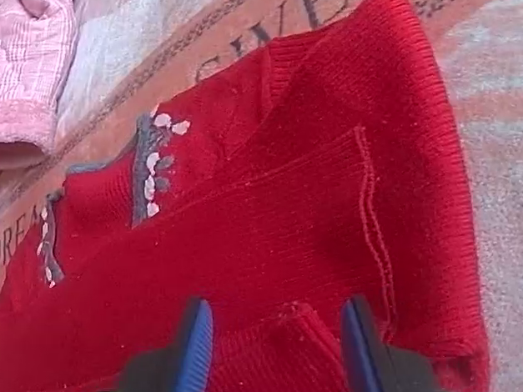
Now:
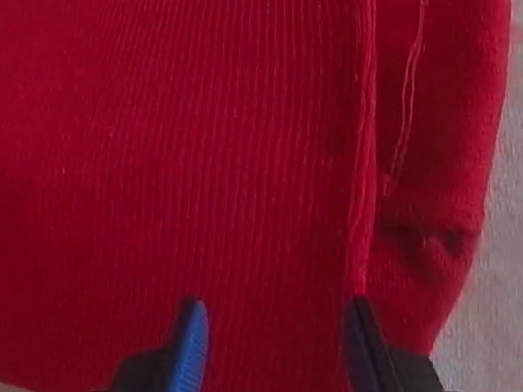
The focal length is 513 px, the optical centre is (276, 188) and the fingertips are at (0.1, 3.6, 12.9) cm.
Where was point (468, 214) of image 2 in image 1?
[461, 339]
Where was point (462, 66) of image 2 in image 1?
[411, 182]
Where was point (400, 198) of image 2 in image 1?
[399, 343]
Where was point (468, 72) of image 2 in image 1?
[418, 186]
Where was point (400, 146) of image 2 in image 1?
[387, 289]
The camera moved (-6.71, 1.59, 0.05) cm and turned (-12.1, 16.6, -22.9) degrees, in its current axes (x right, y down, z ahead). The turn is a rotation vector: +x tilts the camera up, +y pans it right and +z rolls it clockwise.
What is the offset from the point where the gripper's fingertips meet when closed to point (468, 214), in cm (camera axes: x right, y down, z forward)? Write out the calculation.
Match in image 1: (461, 339)
Lens distortion: large, but it has little effect on this depth
Corrected for the turn = (461, 339) rotated by (12.1, -16.6, 22.9) degrees = (258, 251)
Parallax in x = 258 - 468 = -210 px
Pixels from centre = 258 - 276 = -18 px
Depth = (focal length * move right - pixels from centre * move ahead) / parallax = (513 * (-6.71) - (-18) * 0.05) / (-210) = (-3442.23 - (-0.9)) / (-210) = -3441.33 / (-210) = 16.4 cm
Right of the camera: about 6.5 cm
Down from the camera: about 0.9 cm
From the fingertips = (right, down, depth) - fingertips = (6.5, 0.9, 16.4) - (0.1, 3.6, 12.9) = (6.4, -2.7, 3.5) cm
Is that point where the fingertips would close? no
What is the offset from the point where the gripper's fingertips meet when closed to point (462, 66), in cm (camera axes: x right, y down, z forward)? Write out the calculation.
Match in image 1: (411, 182)
Lens distortion: large, but it has little effect on this depth
Corrected for the turn = (411, 182) rotated by (12.1, -16.6, 22.9) degrees = (277, 99)
Parallax in x = 277 - 462 = -185 px
Pixels from centre = 277 - 276 = 1 px
Depth = (focal length * move right - pixels from centre * move ahead) / parallax = (513 * (-6.71) - 1 * 0.05) / (-185) = (-3442.23 - 0.05) / (-185) = -3442.28 / (-185) = 18.6 cm
Right of the camera: about 7.2 cm
Down from the camera: about -4.7 cm
From the fingertips = (right, down, depth) - fingertips = (7.2, -4.7, 18.6) - (0.1, 3.6, 12.9) = (7.1, -8.3, 5.7) cm
Is that point where the fingertips would close? no
